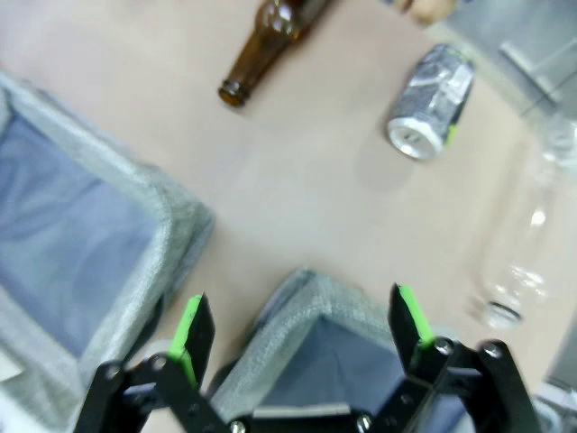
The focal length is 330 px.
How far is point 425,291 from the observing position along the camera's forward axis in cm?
28.2

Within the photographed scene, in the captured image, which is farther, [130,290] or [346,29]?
[346,29]

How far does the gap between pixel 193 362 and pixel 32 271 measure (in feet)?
0.806

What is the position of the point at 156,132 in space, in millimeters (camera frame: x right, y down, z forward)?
(-116, -80, 267)

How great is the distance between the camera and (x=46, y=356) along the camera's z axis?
0.232 metres

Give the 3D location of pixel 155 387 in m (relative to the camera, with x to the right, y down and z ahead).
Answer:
(-0.041, 0.051, 0.087)

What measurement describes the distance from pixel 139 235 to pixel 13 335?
177 millimetres

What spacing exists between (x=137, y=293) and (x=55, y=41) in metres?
0.318

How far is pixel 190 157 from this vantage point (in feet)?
0.883

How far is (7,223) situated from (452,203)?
43.9 cm

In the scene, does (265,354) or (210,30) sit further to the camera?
(210,30)

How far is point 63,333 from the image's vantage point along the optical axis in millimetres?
242

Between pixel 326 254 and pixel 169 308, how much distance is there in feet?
0.463

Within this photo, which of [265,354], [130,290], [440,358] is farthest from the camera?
[130,290]

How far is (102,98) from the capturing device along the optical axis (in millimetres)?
264

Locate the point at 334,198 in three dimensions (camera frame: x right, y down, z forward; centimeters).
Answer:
(3.9, -2.0, 27.9)

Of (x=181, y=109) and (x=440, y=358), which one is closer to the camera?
(x=440, y=358)

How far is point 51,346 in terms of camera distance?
9.33 inches

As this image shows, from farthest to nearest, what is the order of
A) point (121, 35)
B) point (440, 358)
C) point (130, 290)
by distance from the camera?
point (121, 35), point (130, 290), point (440, 358)

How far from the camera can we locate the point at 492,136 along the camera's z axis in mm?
300

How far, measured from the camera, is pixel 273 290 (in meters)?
0.270

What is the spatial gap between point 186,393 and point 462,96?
0.971ft

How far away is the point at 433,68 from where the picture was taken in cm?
25.9
